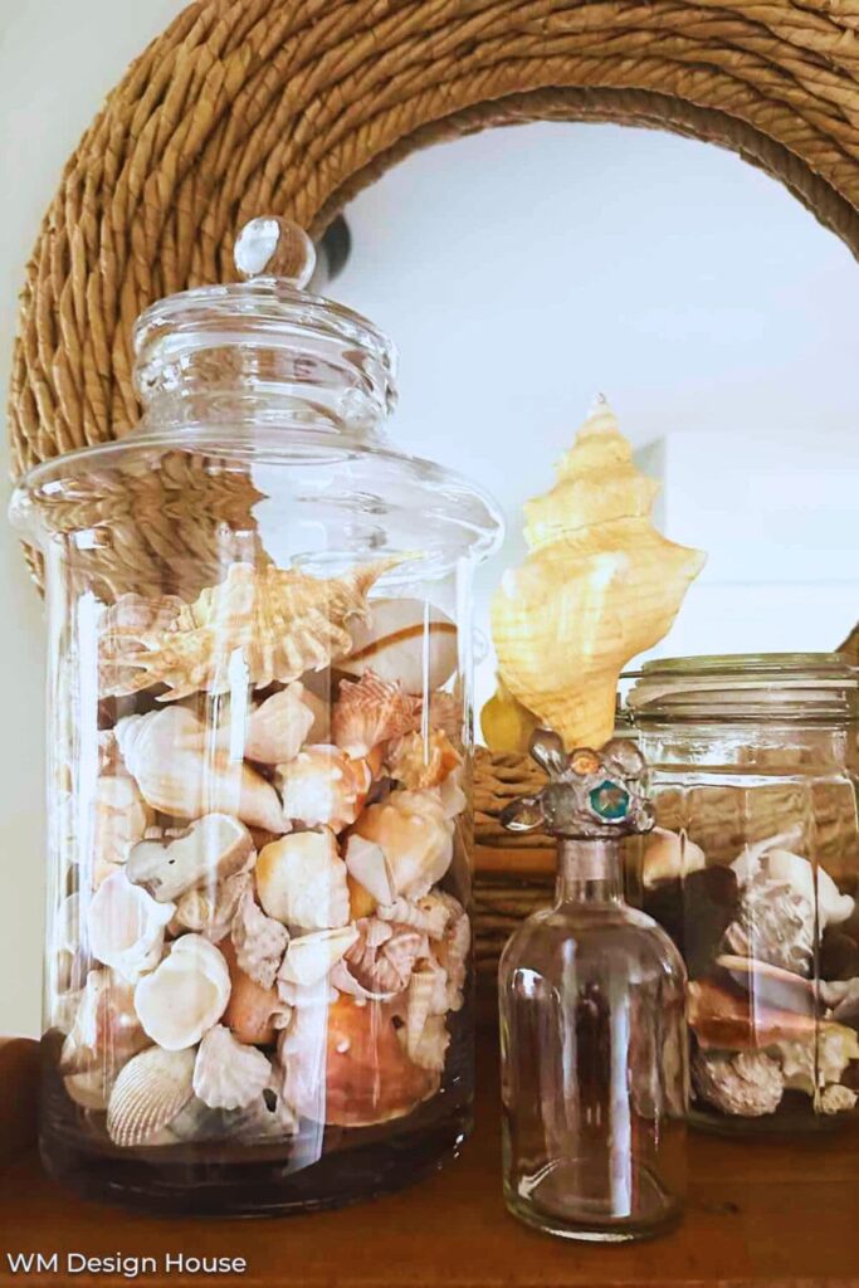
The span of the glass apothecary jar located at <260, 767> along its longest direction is 35.2 centimeters.
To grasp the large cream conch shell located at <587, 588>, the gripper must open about 7.7 centimeters.
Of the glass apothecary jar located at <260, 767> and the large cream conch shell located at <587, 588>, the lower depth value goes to the glass apothecary jar.
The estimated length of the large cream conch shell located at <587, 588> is 14.7 centimeters.
